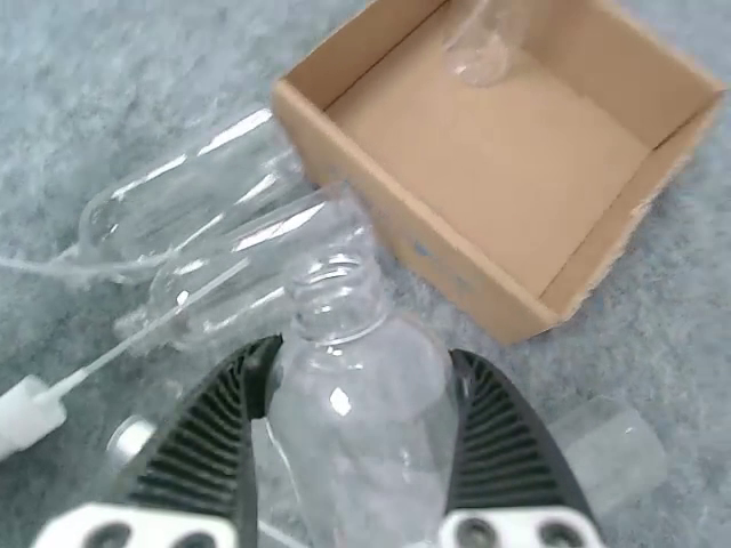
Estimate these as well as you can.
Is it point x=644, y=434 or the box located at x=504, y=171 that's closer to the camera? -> point x=644, y=434
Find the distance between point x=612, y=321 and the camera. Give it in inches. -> roughly 10.3 in
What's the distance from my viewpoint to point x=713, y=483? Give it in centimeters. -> roughly 23.9 cm
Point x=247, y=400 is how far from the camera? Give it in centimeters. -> roughly 10.9 cm
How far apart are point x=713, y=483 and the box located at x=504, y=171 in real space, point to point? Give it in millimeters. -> roughly 183 mm
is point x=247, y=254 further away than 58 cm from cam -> no
